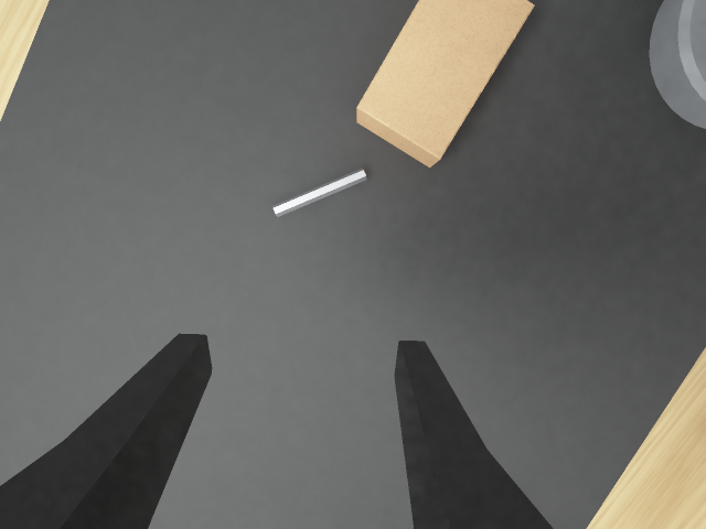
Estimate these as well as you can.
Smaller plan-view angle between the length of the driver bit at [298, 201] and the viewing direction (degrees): 63
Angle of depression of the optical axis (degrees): 84
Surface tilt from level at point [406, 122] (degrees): 0
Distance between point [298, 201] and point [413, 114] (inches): 2.9
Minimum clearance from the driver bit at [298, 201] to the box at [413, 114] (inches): 0.8
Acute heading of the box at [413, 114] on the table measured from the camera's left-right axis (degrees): 59
